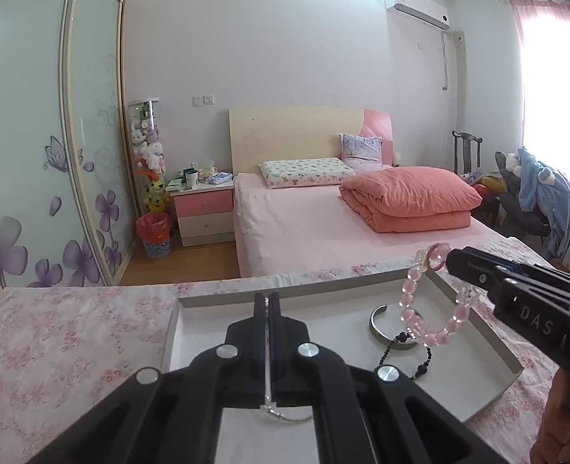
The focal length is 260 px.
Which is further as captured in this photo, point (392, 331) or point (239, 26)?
point (239, 26)

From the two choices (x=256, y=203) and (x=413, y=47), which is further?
(x=413, y=47)

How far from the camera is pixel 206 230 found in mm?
1886

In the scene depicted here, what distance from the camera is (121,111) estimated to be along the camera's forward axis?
1.609 m

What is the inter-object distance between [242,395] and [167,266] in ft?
5.916

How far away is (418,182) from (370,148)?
1.043 metres

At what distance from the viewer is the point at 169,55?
5.131 feet

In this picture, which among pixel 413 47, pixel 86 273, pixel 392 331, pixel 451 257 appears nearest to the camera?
pixel 451 257

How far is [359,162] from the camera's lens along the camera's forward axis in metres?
2.025

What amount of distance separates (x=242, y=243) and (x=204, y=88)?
54.23 inches

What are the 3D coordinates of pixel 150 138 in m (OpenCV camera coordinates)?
(-0.995, -0.710, 1.644)

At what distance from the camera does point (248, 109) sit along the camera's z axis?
1871 millimetres

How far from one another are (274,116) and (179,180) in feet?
3.020

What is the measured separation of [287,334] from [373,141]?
2319mm

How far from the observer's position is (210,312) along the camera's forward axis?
268mm

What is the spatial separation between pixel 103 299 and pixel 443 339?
40.4 cm

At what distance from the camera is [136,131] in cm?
158.3

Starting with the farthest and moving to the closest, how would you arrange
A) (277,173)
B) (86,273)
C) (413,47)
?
(413,47), (277,173), (86,273)

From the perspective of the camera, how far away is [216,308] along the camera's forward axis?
0.270 metres

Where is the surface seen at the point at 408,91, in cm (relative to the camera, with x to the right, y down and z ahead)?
(129.5, -143.0, 213.5)

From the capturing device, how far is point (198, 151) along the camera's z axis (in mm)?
1969

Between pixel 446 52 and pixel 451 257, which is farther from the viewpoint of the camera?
pixel 446 52

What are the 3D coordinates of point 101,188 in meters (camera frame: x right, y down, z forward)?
(-1.180, -0.290, 1.342)
